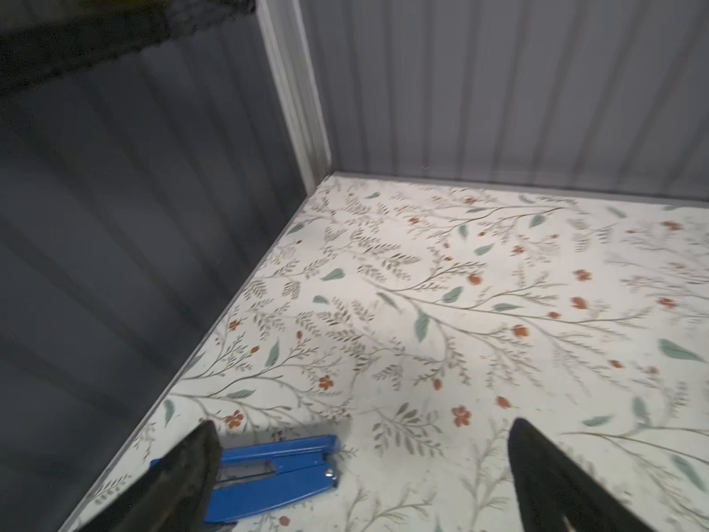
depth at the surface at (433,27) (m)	0.393
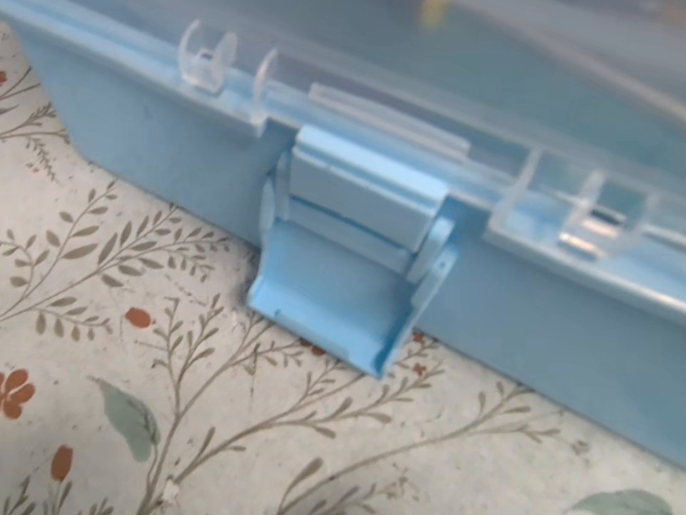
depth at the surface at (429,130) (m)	0.101
